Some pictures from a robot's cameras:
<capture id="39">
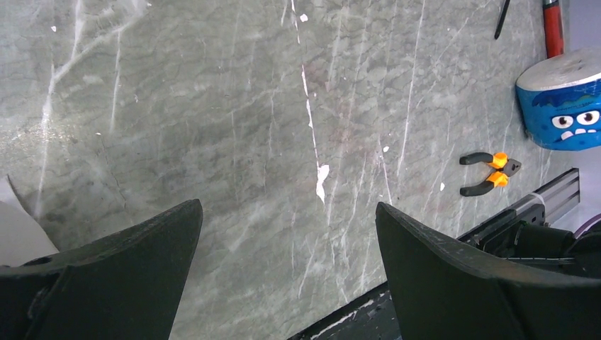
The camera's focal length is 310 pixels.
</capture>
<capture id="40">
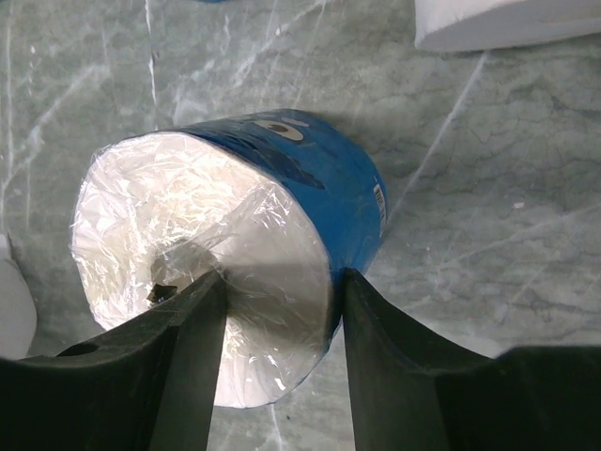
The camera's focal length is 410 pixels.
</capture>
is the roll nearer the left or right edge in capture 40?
Left

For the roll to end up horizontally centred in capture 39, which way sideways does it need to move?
Left

